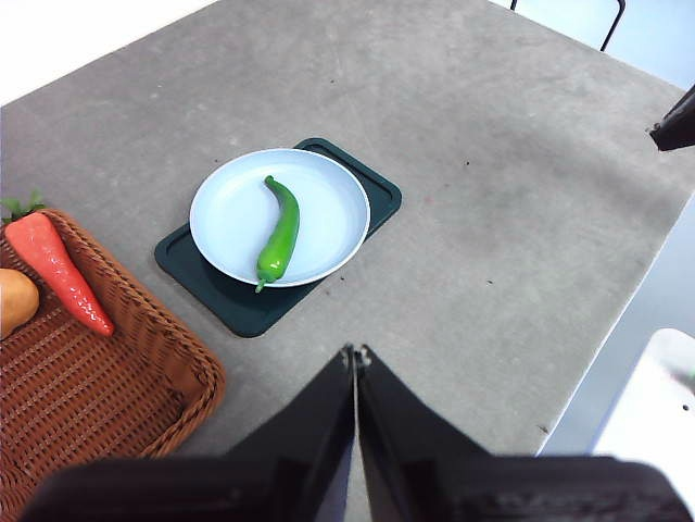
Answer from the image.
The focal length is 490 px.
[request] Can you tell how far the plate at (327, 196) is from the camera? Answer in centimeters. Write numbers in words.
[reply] sixty-one centimetres
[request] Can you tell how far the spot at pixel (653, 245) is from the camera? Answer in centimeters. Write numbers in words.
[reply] sixty centimetres
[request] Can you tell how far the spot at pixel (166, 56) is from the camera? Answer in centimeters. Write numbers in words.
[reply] seventy-six centimetres
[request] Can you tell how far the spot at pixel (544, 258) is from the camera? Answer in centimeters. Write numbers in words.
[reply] fifty-eight centimetres
